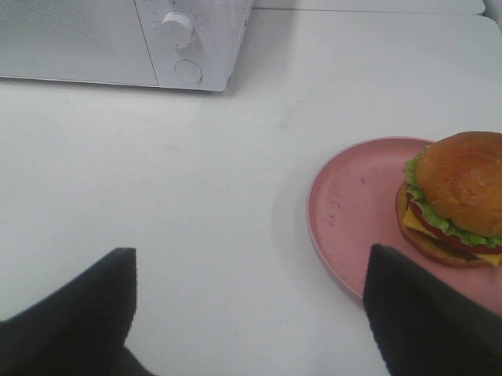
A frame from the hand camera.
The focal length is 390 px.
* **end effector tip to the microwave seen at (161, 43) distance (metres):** 0.419
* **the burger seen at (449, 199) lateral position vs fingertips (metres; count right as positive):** 0.157
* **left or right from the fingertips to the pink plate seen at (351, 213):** right
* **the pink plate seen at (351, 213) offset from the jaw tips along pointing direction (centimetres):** 25.8
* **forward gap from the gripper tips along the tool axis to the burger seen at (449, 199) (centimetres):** 17.4
